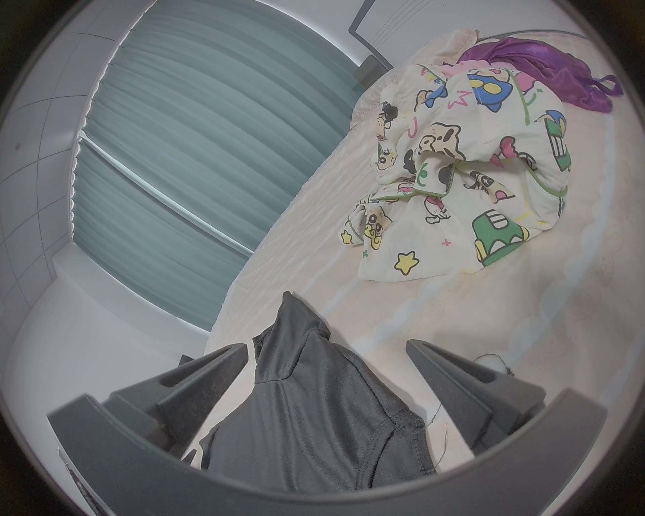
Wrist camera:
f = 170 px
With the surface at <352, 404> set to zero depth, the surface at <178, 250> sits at one thousand three hundred thirteen millimetres.
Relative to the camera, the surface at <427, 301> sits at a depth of one hundred twenty-eight millimetres.
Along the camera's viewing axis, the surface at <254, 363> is three hundred nine millimetres out.
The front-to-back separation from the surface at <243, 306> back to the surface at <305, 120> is four hundred sixty-three millimetres.
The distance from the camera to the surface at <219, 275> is one thousand six hundred fifty-eight millimetres.
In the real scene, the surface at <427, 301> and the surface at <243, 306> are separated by six hundred forty-two millimetres, point to point.
